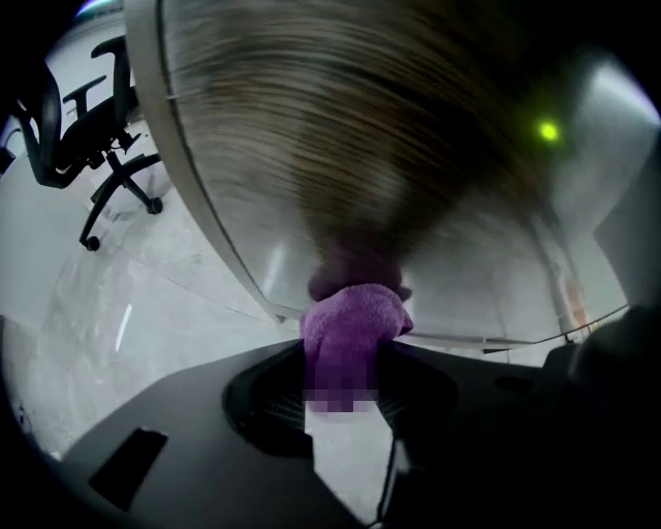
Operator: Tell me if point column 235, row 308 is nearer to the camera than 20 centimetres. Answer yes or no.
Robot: No.
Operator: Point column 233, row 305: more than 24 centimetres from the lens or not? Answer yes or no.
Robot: Yes.
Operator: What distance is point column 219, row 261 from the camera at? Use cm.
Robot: 38.4 centimetres.
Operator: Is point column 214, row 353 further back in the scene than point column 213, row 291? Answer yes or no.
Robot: No.
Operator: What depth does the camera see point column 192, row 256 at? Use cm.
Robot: 37.6 centimetres.
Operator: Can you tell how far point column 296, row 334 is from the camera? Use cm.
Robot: 34.7 centimetres.
